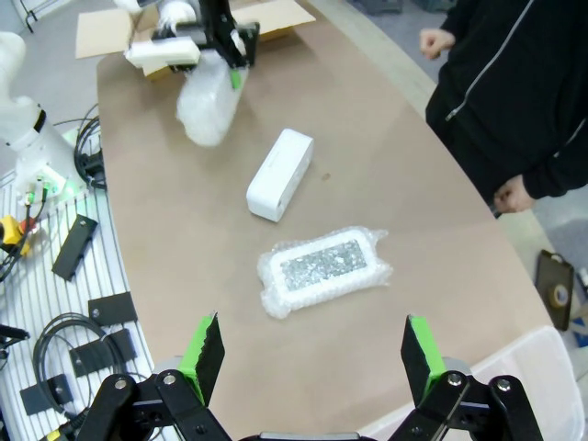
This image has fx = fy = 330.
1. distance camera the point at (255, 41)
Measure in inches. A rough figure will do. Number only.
15
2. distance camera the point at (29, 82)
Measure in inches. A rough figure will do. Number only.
76
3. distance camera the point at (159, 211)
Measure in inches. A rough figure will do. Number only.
20
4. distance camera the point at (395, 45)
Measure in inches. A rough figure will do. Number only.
78
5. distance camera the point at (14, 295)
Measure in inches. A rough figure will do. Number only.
23
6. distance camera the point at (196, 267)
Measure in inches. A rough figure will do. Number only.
19
